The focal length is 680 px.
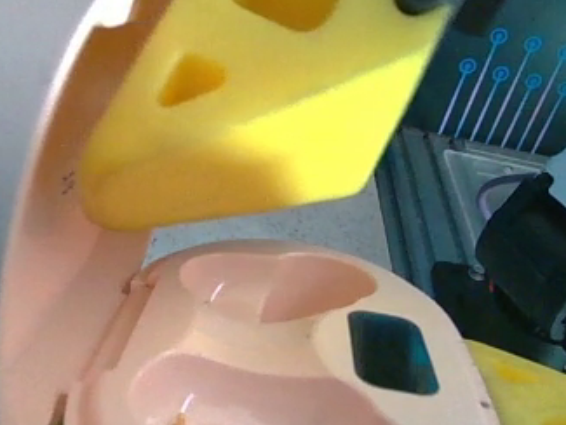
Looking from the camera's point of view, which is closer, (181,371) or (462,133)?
(181,371)

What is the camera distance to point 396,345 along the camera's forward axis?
73 mm

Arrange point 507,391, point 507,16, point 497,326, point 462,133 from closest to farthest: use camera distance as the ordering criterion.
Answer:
point 507,391 < point 497,326 < point 507,16 < point 462,133

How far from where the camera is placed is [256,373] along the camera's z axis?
0.07m

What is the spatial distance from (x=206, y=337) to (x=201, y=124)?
0.073 ft

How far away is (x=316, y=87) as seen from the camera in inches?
2.41

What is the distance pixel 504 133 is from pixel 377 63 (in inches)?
27.76

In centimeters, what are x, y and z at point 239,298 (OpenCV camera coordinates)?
(-0.5, 1.0, 8.6)

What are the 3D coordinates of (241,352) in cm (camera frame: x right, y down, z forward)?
(-0.4, 1.3, 6.8)

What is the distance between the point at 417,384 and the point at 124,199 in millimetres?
33

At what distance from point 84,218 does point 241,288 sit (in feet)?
0.07

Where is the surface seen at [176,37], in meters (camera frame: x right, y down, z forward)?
(-0.010, -0.016, 0.062)

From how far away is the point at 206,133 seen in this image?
0.06 meters

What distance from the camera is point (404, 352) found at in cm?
7.1

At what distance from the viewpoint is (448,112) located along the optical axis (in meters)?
0.71

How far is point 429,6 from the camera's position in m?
0.06

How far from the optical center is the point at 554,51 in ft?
2.18

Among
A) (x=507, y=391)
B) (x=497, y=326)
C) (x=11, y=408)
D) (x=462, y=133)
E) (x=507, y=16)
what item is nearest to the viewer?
(x=11, y=408)

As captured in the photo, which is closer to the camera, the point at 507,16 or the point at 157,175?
the point at 157,175

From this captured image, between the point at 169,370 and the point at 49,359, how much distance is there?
0.01 meters

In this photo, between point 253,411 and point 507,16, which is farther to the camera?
point 507,16

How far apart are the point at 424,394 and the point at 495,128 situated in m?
0.70

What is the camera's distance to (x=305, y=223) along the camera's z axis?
1.856 ft
